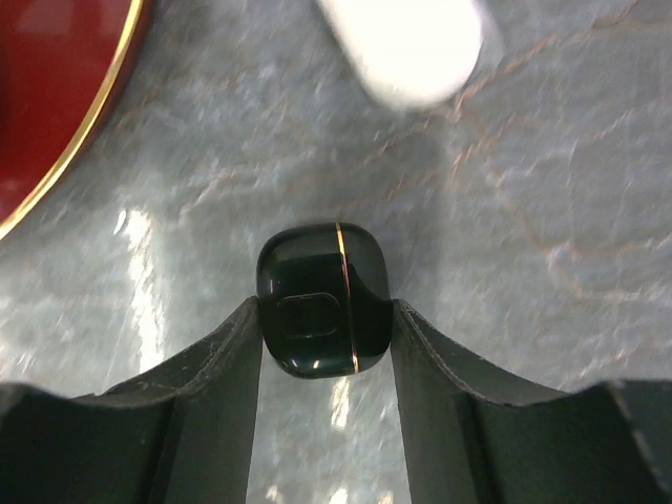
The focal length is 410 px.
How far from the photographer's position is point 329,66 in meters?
0.141

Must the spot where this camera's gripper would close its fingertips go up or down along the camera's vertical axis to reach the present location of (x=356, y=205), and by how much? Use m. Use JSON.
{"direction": "up", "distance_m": 0.038}

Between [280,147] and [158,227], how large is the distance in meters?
0.054

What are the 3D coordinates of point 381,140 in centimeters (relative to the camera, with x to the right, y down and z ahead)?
(1.7, -4.0, 14.6)

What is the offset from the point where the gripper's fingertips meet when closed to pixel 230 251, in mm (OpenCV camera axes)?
(-37, -21, 3)

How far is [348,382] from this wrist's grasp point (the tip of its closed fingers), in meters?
0.036

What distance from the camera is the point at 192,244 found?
0.151 meters

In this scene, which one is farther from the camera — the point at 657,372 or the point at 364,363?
the point at 657,372

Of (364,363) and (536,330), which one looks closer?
(364,363)

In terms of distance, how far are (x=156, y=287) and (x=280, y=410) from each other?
0.069m

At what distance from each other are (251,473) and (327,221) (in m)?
0.111

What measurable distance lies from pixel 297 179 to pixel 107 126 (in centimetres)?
6.8

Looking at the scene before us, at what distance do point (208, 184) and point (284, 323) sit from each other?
5.8cm

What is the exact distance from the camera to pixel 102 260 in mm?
151

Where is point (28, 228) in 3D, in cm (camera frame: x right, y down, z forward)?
(-11.1, -0.9, 14.8)

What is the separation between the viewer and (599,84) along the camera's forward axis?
0.145m

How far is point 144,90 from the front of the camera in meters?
0.140

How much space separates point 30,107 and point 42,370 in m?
0.098

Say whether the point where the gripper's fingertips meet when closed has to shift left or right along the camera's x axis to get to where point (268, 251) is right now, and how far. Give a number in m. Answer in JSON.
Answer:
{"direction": "left", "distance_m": 0.020}

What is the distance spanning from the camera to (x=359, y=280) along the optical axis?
13.2 cm

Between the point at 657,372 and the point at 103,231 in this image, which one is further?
the point at 657,372

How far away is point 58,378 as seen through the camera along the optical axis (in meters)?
0.160

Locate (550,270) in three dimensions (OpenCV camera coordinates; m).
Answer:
(0.084, 0.007, 0.159)

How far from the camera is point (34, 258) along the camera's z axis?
0.150 m

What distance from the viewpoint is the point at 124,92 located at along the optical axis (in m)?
0.139
